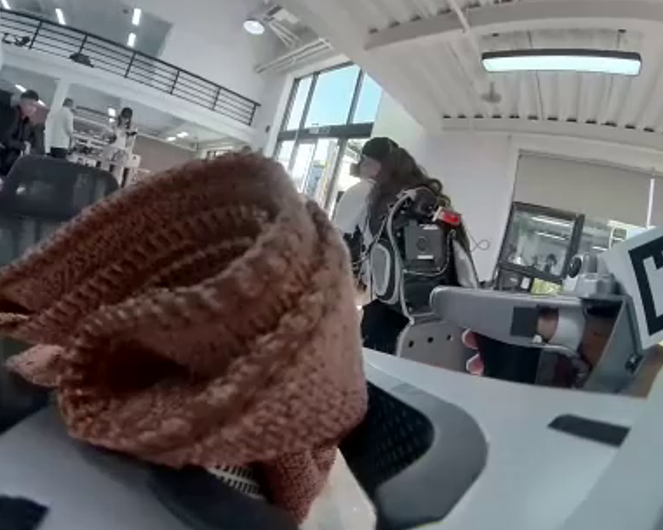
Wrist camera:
Prompt: What's the depth of the surface at <512, 96> in this frame?
A) 3.34 m B) 1.11 m C) 2.32 m D) 1.61 m
Response: C

Prompt: What's the front-to-back distance from the surface at <126, 148> to the surface at <310, 92>, relative to the camera?
A) 2.45 m B) 1.12 m
Response: A

Prompt: What's the distance to the surface at <470, 89> from the camera position?
A) 3.82 m B) 1.54 m C) 0.98 m D) 2.43 m
Response: D

